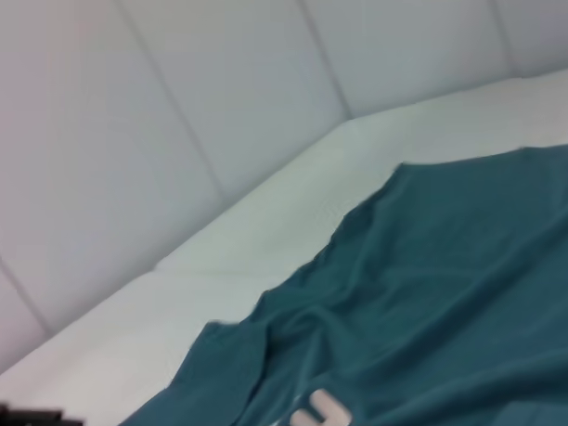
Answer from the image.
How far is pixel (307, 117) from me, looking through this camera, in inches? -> around 47.8 inches
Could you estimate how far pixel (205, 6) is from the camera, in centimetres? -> around 105.1 centimetres
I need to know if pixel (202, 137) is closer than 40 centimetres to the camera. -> no
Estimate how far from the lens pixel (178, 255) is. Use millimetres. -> around 930 millimetres
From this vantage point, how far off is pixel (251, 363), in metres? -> around 0.504 metres
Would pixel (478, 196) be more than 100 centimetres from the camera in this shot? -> no
